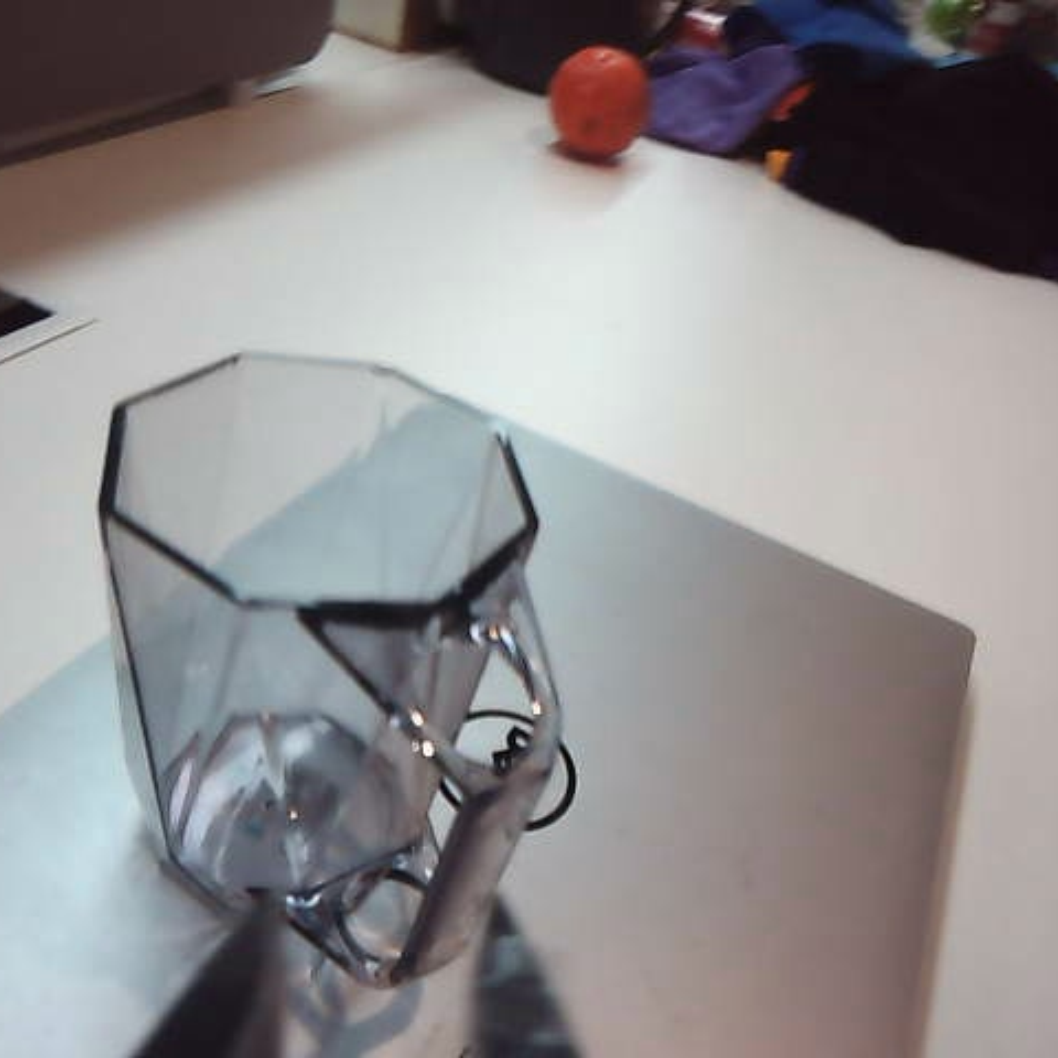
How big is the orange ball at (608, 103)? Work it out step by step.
Actual span ~ 7.5 cm
Edge pixels: (549, 103), (649, 103)
Span in the image = 649 - 549 = 100 px
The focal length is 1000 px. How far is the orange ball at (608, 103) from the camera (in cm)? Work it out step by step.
Depth = focal length * actual span / span in the image = 1000 * 7.5 / 100 = 75.0 cm
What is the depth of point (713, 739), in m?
0.30
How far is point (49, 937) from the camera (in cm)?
21.4
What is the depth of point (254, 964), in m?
0.08
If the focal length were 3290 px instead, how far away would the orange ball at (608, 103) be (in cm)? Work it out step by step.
Depth = focal length * actual span / span in the image = 3290 * 7.5 / 100 = 246.8 cm
